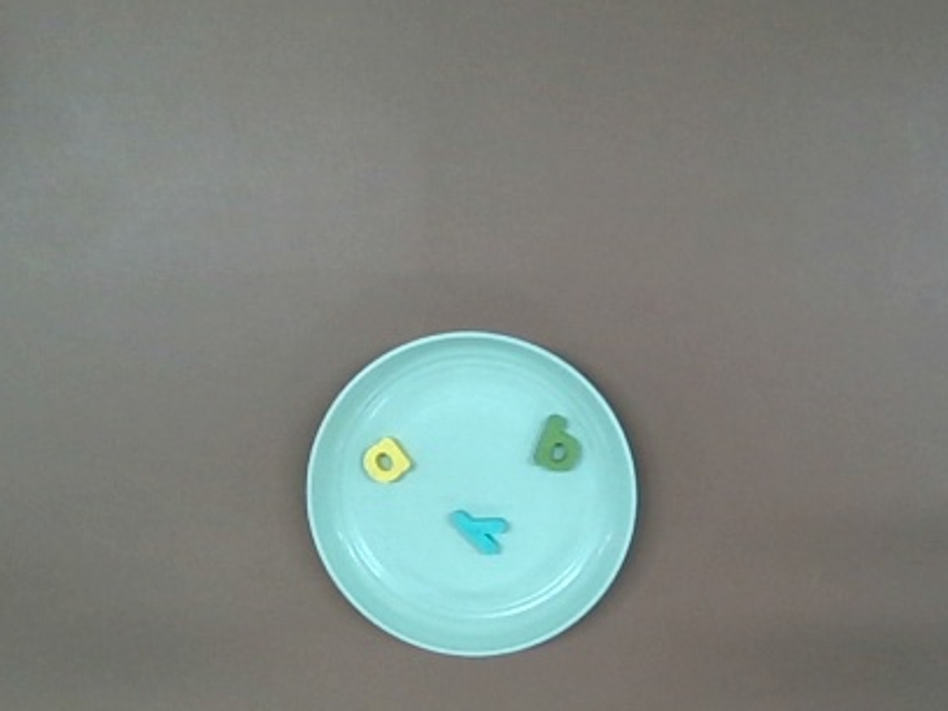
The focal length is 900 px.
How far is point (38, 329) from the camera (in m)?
0.555
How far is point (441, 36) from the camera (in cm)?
51.6
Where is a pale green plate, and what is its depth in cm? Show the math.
Position in the image: (480, 614)
Endpoints: (306, 494), (637, 494)
Size in the image = 637 - 306 = 331 px
Actual size ≈ 19.8 cm
Distance = focal length * actual size / size in the image = 900 * 19.8 / 331 = 53.8 cm
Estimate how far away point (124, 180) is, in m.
0.537
